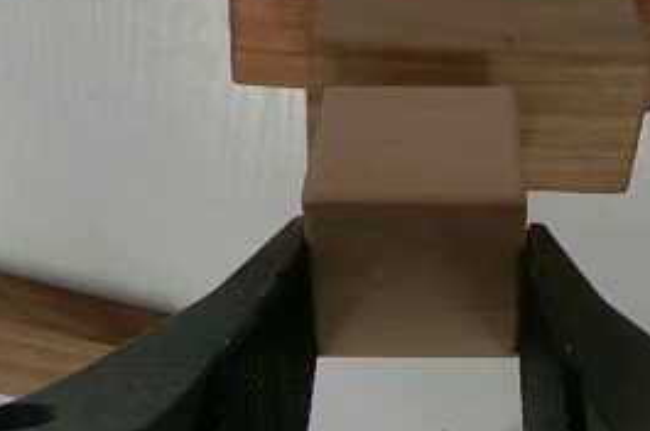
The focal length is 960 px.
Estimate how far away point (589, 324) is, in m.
0.102
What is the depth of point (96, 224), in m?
0.239
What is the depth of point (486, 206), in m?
0.125
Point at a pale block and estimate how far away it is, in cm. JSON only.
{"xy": [415, 192], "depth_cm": 12.5}
